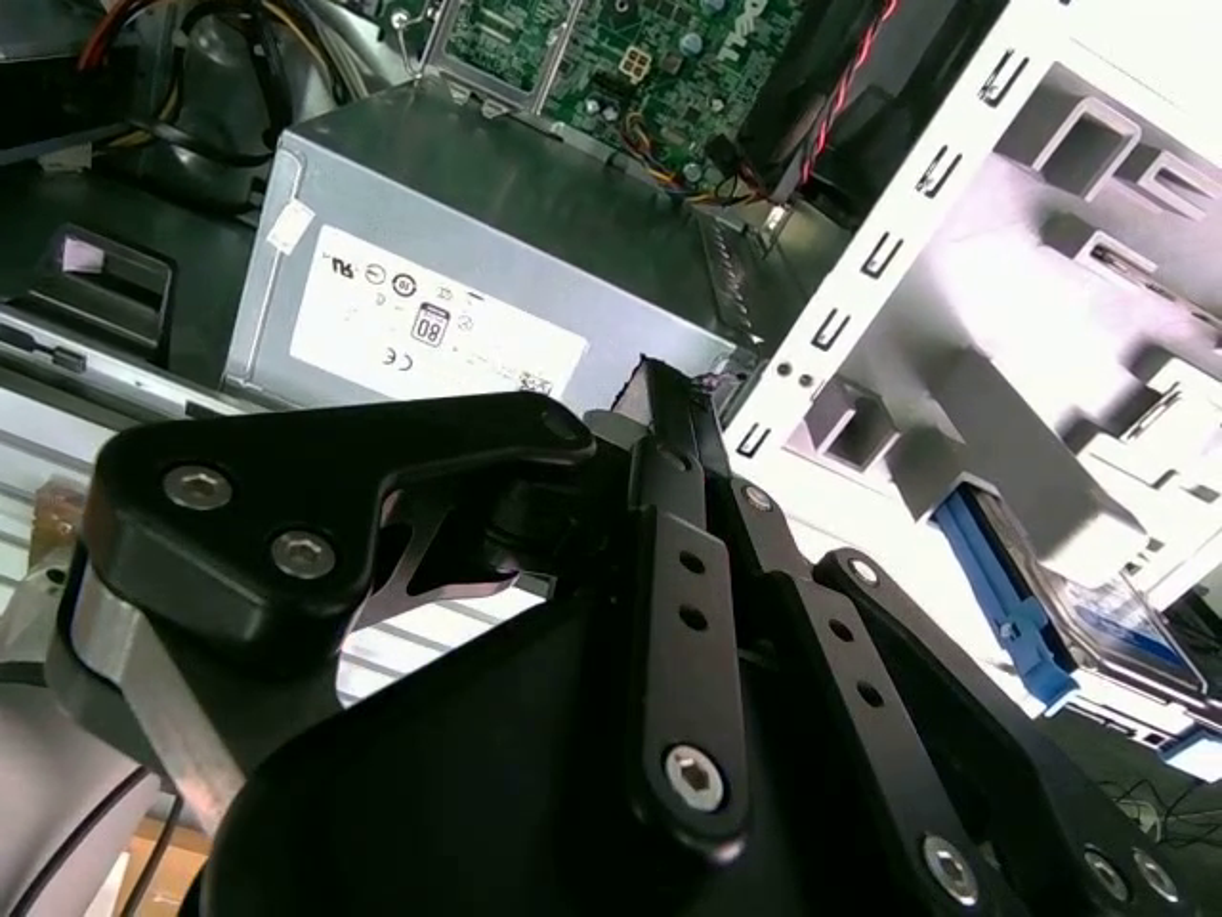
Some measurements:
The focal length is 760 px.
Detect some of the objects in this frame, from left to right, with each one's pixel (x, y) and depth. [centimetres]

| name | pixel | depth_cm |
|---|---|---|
| silver power supply unit | [413, 243] | 20.2 |
| green circuit board | [692, 71] | 30.1 |

